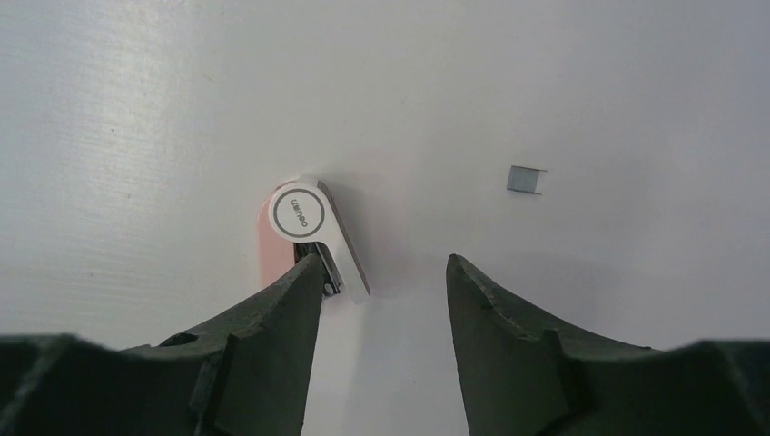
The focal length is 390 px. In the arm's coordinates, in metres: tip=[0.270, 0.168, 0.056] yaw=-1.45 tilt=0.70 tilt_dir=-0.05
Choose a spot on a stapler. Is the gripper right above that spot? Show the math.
Stapler: at (301, 229)
Where the gripper would land: (370, 233)
Error right in the picture ≈ -0.031 m
Error up in the picture ≈ 0.009 m
Picture right, in the arm's axes = (cos(yaw), sin(yaw)) = (cos(-1.45), sin(-1.45)) = (0.121, -0.993)
Picture up, in the arm's axes = (-sin(yaw), cos(yaw)) = (0.993, 0.121)
Move = error right * picture right + error up * picture up = -0.031 * (0.121, -0.993) + 0.009 * (0.993, 0.121) = (0.005, 0.032) m
Target = tip + move = (0.270, 0.168) + (0.005, 0.032) = (0.275, 0.200) m
Distance to move = sqrt(0.005^2 + 0.032^2) = 0.032 m
Lined up (within 0.02 m)? 0.032 >= 0.02, so no
